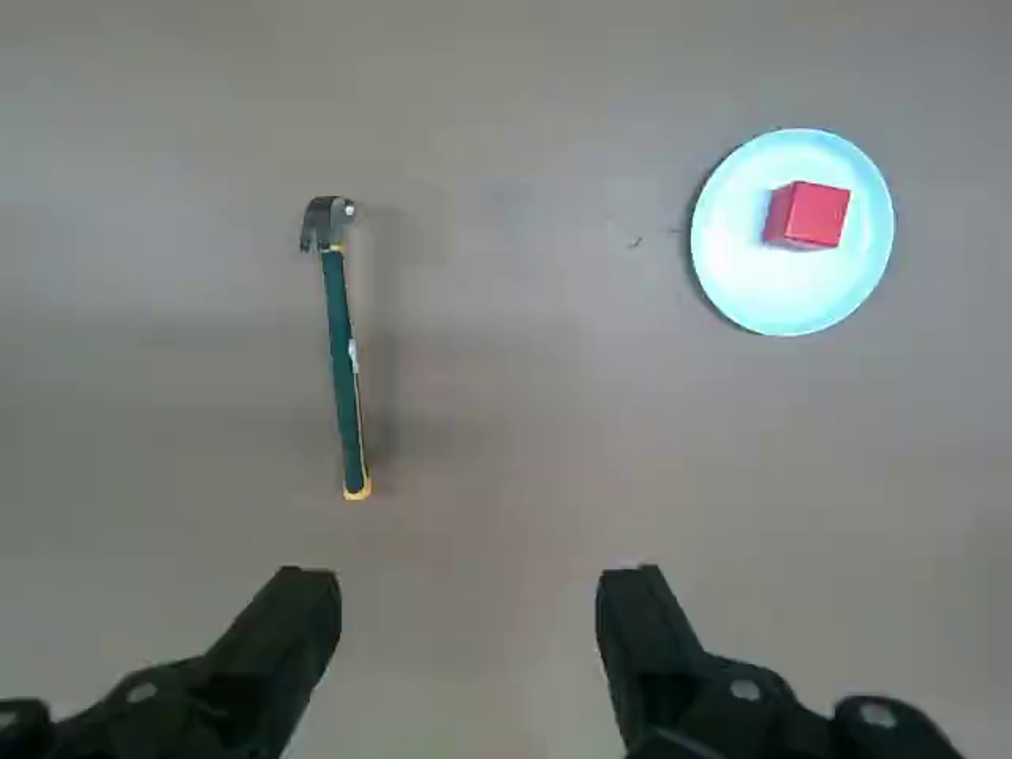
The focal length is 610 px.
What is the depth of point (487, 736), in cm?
66.0
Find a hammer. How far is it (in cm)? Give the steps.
Location: (348, 370)
Opposite edges: (326, 196), (340, 442)
Size in the image = √((340 - 326)² + (442 - 196)²) = 246 px
Physical size ≈ 22.1 cm
Depth = focal length × physical size / size in the image = 610 × 22.1 / 246 = 54.8 cm
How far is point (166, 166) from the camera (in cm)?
56.2
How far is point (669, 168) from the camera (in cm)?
56.0
